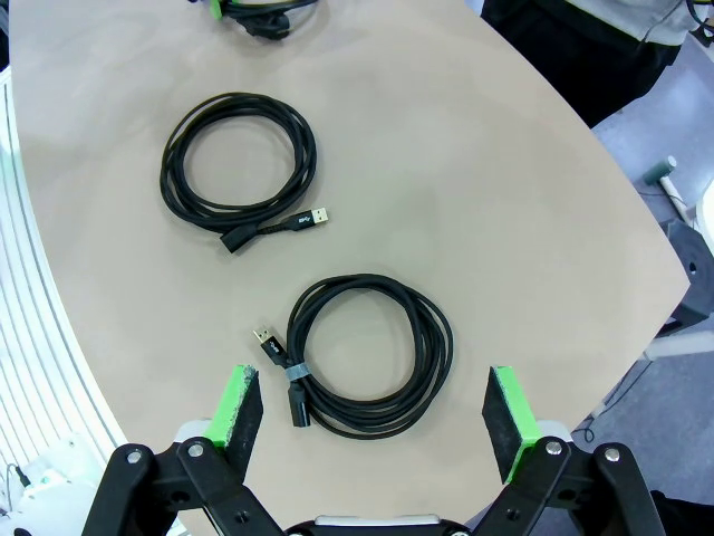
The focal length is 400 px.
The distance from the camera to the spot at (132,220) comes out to 35.6 cm.
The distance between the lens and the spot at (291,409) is 31.0 cm.
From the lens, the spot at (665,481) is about 110.7 cm away.
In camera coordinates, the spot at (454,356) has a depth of 34.2 cm.
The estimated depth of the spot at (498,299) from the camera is 35.5 cm.
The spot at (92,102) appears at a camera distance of 38.6 cm.
